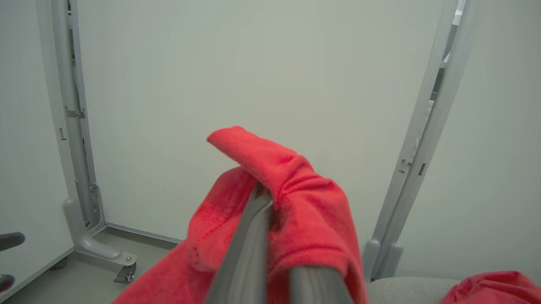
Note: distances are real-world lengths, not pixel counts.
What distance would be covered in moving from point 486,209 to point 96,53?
1.110 m

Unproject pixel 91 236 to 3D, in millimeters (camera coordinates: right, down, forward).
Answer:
(-543, 259, 601)

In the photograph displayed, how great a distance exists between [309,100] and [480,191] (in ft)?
1.621

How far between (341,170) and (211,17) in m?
0.494

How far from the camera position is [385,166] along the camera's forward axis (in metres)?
0.525

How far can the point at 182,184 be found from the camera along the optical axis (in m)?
0.617

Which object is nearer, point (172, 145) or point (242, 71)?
point (242, 71)

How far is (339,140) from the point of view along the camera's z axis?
1.715 feet

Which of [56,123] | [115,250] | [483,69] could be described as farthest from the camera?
[115,250]

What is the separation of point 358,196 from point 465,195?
0.877ft

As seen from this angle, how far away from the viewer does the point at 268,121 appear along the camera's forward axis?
1.748 ft

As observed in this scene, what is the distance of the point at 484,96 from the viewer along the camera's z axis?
17.40 inches

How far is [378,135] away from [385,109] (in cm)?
6.5

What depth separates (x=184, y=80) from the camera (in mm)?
528

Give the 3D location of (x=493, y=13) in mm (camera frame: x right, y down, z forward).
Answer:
(464, -288, 394)

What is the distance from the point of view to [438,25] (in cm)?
42.1

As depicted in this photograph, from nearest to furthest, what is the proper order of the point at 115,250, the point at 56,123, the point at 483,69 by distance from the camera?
the point at 483,69
the point at 56,123
the point at 115,250

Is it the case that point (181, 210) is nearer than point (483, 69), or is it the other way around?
point (483, 69)

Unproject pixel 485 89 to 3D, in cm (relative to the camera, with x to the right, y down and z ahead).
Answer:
(47.9, -13.8, 43.7)

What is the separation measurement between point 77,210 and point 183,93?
1.480 feet

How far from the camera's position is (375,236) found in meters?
0.579

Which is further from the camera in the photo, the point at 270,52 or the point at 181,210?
the point at 181,210

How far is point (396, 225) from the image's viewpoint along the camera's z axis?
0.562m
